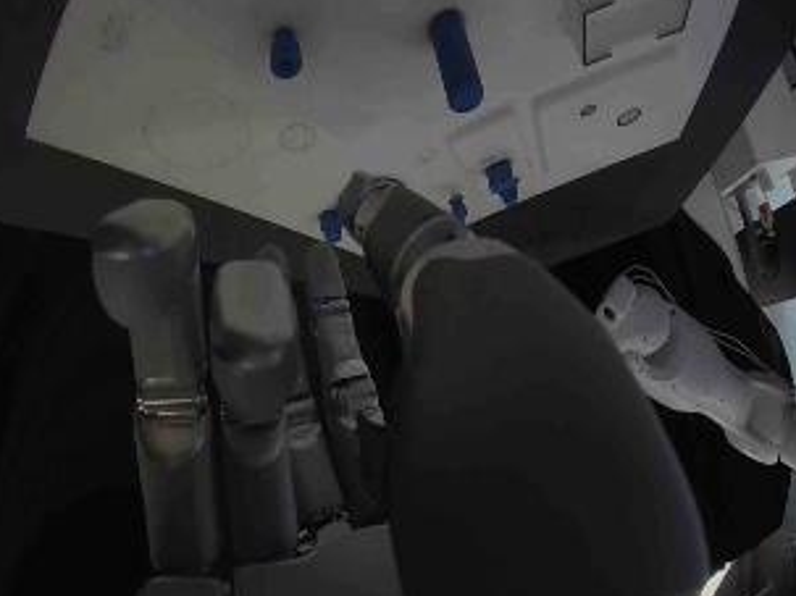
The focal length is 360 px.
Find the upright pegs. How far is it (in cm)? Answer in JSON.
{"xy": [445, 61], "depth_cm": 13.8}
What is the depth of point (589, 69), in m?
0.203
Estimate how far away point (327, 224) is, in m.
0.299
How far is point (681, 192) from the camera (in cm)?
49.3
